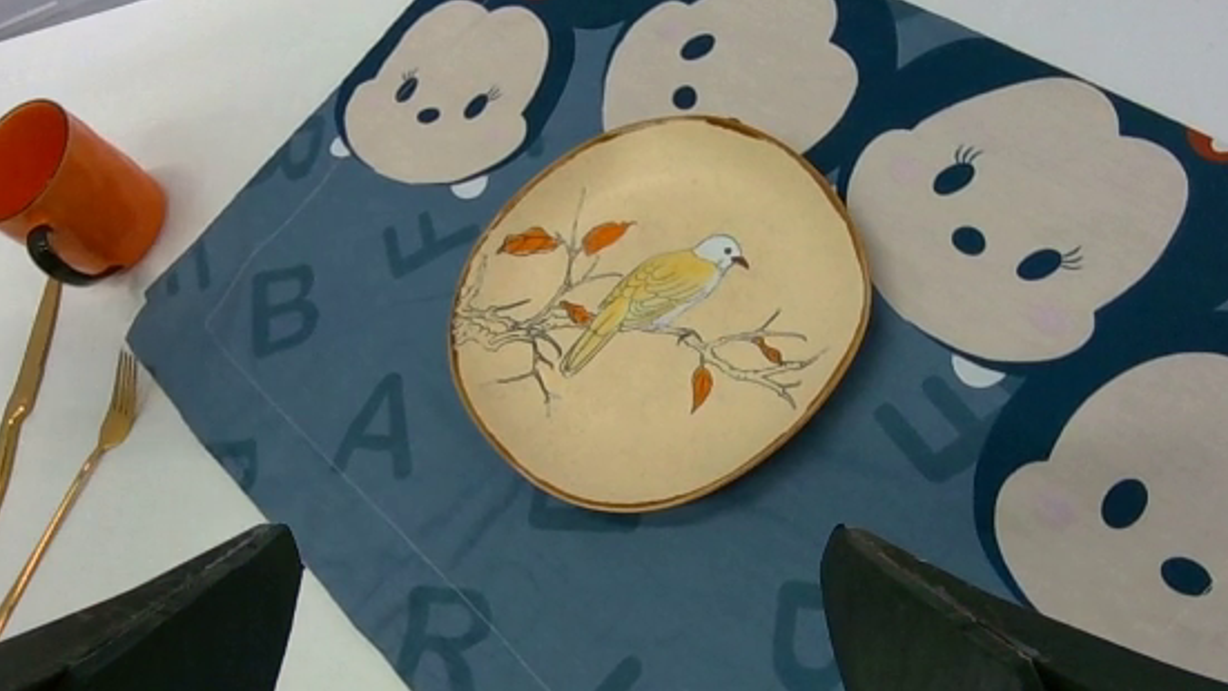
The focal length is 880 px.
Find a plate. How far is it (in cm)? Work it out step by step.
Location: (663, 302)
Edges: (508, 461), (806, 164)
Span in the image = sqrt((806 - 508)^2 + (461 - 164)^2) = 421 px
Real span ≈ 19.4 cm
Distance from the camera = focal length * real span / span in the image = 880 * 19.4 / 421 = 40.6 cm
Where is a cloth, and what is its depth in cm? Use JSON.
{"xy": [1048, 422], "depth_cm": 35.0}
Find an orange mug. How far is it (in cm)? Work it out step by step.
Location: (43, 179)
Edges: (25, 246), (106, 142)
Span in the image = sqrt((106 - 25)^2 + (246 - 142)^2) = 132 px
Real span ≈ 8.4 cm
Distance from the camera = focal length * real span / span in the image = 880 * 8.4 / 132 = 56.0 cm
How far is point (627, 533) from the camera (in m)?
0.401
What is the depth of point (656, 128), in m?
0.441
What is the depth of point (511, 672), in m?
0.401
